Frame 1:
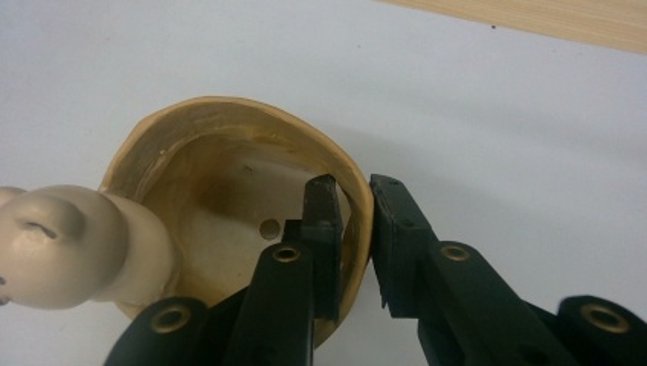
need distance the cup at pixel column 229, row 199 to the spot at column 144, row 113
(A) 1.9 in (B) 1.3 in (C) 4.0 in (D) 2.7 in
C
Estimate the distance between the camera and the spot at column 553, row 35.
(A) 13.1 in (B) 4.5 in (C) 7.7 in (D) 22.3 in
C
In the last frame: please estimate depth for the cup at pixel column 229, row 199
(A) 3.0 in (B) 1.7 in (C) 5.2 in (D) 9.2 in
C
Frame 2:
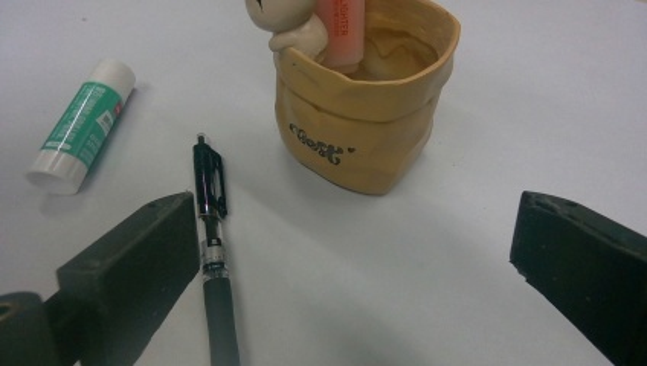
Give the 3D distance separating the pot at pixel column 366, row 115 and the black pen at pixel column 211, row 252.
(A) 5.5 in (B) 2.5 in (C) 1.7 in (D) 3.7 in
D
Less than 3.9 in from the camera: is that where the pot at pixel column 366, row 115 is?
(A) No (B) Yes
A
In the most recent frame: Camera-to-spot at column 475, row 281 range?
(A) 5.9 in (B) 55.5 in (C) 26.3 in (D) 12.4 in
A
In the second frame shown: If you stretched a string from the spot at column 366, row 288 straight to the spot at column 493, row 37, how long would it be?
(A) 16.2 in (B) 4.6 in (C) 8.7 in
C
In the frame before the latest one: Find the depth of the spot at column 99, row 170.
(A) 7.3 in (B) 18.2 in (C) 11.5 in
A
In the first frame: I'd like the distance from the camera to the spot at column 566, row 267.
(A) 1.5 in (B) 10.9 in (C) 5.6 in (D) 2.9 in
C
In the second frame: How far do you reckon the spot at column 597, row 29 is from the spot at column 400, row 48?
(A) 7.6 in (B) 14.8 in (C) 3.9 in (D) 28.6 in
A
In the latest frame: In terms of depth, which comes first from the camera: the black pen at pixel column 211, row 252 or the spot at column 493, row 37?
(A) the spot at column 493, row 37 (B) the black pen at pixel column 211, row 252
B
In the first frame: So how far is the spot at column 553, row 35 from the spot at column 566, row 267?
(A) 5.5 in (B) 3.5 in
A
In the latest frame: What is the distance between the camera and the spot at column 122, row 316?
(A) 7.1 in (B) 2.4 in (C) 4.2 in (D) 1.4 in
B
